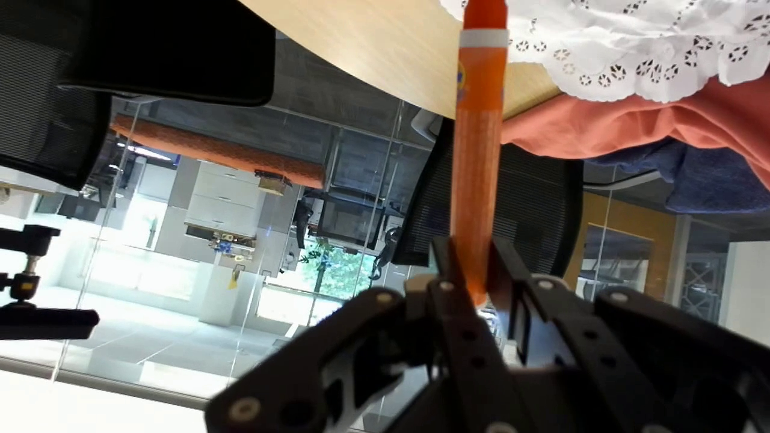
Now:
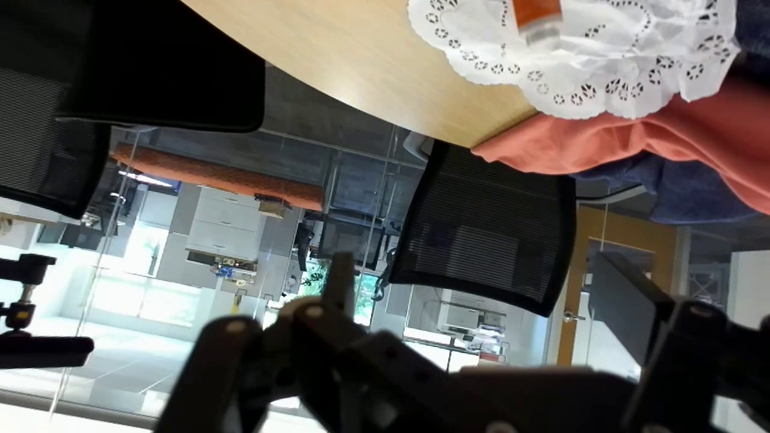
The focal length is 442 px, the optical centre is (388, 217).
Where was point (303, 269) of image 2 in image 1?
[301, 247]
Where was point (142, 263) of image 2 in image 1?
[140, 236]
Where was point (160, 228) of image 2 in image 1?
[158, 202]
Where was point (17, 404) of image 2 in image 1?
[17, 371]
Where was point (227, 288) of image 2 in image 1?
[225, 263]
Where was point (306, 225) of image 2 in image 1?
[305, 202]
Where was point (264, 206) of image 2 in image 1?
[264, 182]
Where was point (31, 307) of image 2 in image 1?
[35, 278]
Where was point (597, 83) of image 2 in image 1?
[627, 64]
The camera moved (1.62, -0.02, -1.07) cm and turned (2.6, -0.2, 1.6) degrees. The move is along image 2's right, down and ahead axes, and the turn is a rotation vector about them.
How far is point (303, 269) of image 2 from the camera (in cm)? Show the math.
In image 1: (301, 247)
Lens distortion: small
Without the rotation = (301, 247) rotated by (-2.6, 0.2, -1.6) degrees = (303, 270)
Parallax in y = 270 − 269 = 1 px, too small to triangulate
Depth by eye ≈ 464.8 cm
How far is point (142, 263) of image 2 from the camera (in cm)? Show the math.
In image 1: (140, 236)
Lens distortion: small
Without the rotation = (140, 236) rotated by (-2.6, 0.2, -1.6) degrees = (142, 263)
Parallax in x = 142 − 142 = 0 px, too small to triangulate
Depth by eye ≈ 457.1 cm
